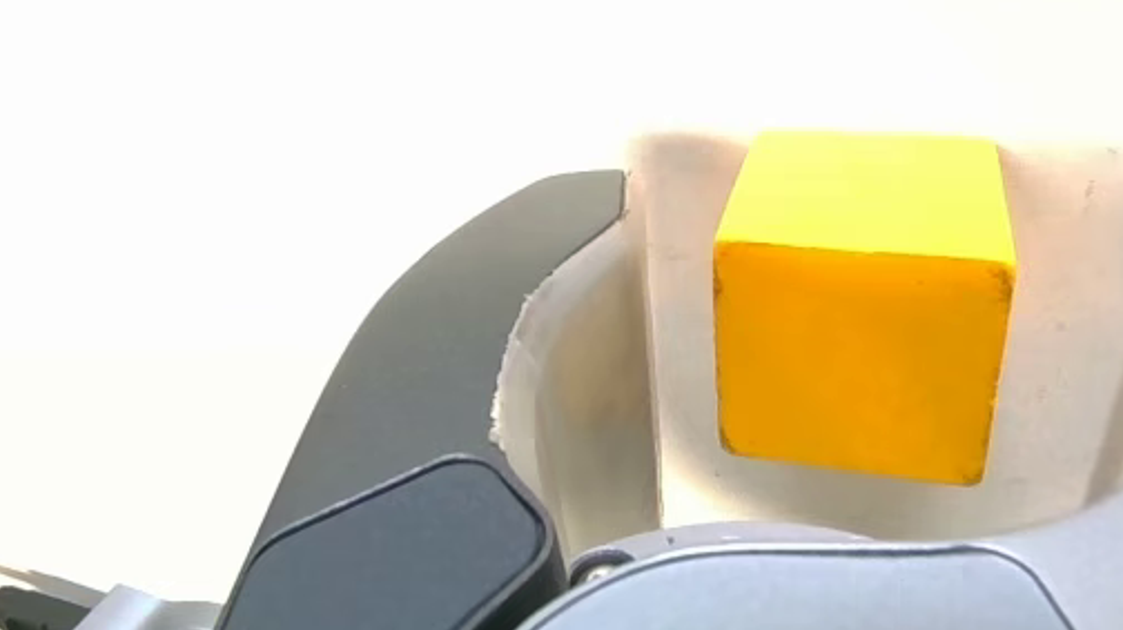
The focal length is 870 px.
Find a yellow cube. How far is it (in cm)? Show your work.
Position in the image: (867, 266)
Edge pixels: (717, 278), (1008, 318)
Span in pixels = sqrt((1008 - 717)^2 + (318 - 278)^2) = 294 px
Real span ≈ 3.6 cm
Distance = focal length * real span / span in pixels = 870 * 3.6 / 294 = 10.7 cm
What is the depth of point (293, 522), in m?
0.071
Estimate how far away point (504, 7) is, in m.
0.150
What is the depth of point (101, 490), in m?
0.273
